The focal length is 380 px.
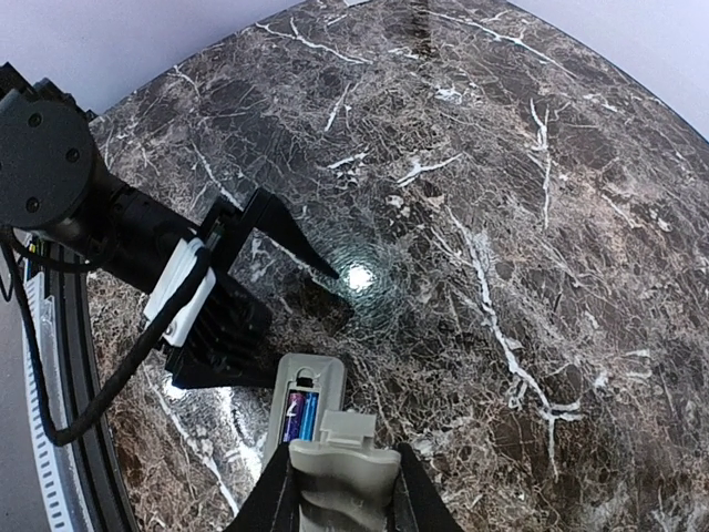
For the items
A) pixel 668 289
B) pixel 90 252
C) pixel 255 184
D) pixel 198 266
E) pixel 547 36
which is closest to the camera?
pixel 198 266

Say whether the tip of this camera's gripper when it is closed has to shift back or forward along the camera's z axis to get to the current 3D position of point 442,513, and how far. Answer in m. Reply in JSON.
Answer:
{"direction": "back", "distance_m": 0.033}

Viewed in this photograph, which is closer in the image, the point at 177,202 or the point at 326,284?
the point at 326,284

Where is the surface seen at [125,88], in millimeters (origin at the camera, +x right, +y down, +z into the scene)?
(-407, -333, 574)

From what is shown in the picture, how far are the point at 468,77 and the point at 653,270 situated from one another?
29.0cm

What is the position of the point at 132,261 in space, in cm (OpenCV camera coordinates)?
(-12.4, -0.3, 19.9)

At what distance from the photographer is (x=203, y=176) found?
0.396 m

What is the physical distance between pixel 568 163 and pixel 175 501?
455 mm

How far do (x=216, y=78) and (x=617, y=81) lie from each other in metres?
0.552

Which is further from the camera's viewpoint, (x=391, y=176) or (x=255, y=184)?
(x=255, y=184)

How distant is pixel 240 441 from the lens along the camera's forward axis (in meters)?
0.258

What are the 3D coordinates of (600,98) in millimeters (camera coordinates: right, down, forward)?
(297, -195, 341)

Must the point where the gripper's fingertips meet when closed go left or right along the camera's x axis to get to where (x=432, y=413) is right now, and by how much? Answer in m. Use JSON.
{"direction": "right", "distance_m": 0.060}

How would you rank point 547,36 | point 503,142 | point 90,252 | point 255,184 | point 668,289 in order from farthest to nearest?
point 547,36, point 255,184, point 503,142, point 668,289, point 90,252

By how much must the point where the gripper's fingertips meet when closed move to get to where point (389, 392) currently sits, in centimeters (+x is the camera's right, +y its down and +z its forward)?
(3.1, 3.6, 16.2)

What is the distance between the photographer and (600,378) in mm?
225

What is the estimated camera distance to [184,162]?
41.6 centimetres

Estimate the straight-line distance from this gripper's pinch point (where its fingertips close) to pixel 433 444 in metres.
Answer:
0.166

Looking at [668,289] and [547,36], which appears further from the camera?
[547,36]

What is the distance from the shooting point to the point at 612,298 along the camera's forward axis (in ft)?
0.812

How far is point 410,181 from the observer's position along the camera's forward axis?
335mm

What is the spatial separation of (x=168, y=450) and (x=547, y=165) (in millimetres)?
418

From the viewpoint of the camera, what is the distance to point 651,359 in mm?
218

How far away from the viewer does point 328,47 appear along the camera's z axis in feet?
1.551

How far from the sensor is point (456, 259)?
0.955ft

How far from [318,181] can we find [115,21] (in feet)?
1.663

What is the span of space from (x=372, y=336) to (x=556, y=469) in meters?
0.167
